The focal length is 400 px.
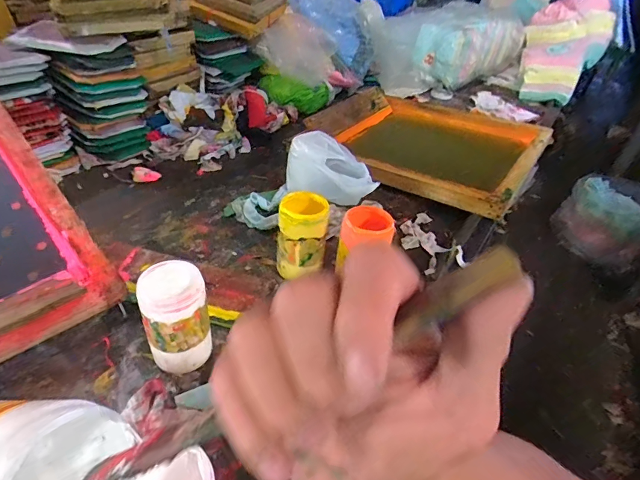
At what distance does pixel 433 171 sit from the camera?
1.450 metres

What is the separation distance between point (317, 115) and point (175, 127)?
47.0cm

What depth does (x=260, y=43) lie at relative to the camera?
1469mm

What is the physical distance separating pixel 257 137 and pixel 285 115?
6.93 inches

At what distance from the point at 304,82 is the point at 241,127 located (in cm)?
34.8

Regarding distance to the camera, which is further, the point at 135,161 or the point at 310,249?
the point at 135,161

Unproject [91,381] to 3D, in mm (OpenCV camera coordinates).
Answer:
(-354, 219, 601)

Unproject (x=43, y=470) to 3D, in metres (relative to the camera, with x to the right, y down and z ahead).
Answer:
(-0.194, 0.161, 0.270)

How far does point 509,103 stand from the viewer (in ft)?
6.077

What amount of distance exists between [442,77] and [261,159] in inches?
43.81

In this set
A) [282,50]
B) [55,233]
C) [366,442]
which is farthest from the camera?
[282,50]

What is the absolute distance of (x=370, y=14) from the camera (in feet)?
5.884

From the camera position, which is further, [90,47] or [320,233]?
[90,47]

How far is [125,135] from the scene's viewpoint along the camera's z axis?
3.880 feet

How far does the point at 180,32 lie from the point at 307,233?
0.958 m

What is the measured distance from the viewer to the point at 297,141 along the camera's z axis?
3.216 feet

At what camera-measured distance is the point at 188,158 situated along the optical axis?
3.972 ft

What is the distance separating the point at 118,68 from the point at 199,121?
11.16 inches

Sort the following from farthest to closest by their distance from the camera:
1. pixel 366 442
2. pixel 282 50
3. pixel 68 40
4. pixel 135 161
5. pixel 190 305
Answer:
pixel 282 50 > pixel 135 161 > pixel 68 40 > pixel 190 305 > pixel 366 442

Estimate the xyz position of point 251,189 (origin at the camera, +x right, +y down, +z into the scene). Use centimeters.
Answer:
(-19.8, -14.6, 113.2)

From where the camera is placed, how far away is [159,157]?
119.0 cm

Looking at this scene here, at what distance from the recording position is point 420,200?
1.103 m
